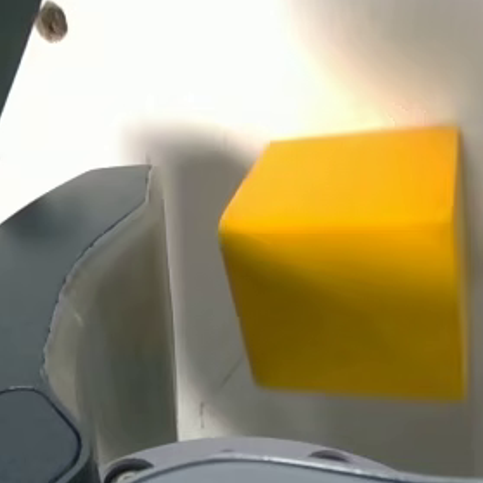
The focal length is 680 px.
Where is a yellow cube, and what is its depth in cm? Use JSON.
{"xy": [341, 232], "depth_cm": 11.4}
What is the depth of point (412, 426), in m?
0.180
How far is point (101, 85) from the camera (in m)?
0.164
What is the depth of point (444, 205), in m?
0.110
